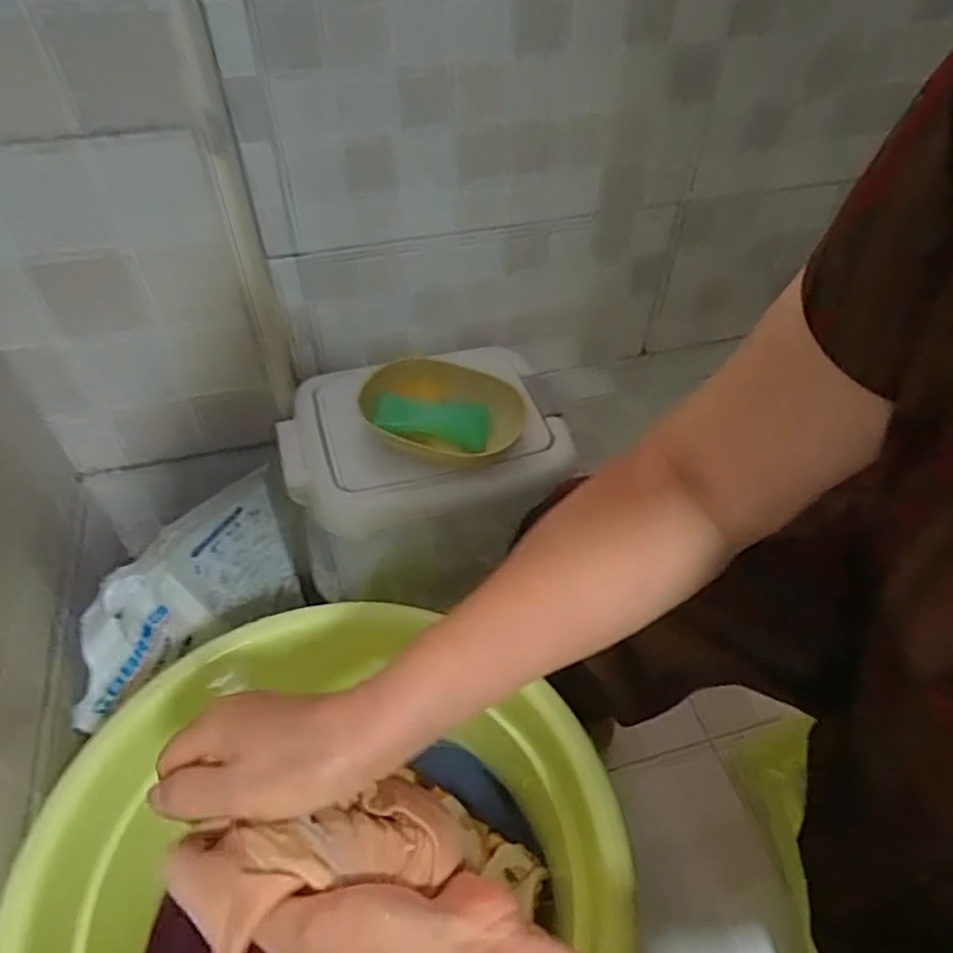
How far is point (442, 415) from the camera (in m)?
0.575
